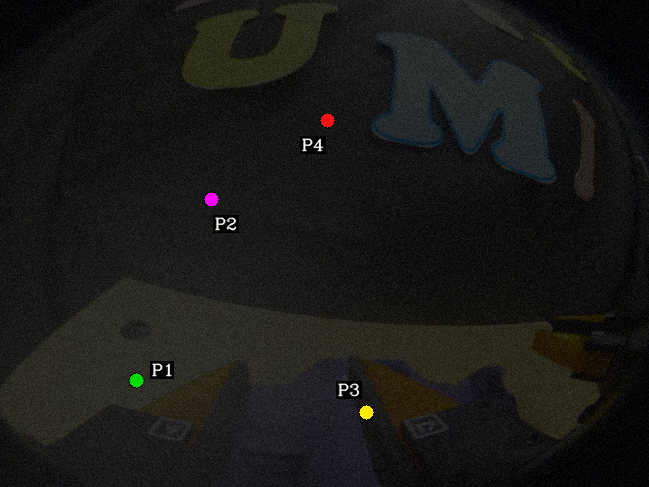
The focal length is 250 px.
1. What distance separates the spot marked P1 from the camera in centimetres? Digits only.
22.4
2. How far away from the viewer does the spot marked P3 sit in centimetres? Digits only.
9.3
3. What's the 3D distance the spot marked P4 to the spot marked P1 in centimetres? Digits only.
55.2
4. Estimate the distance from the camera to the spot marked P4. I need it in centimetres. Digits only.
37.5
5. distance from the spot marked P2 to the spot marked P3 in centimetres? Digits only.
45.5
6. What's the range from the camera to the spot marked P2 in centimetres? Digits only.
43.4
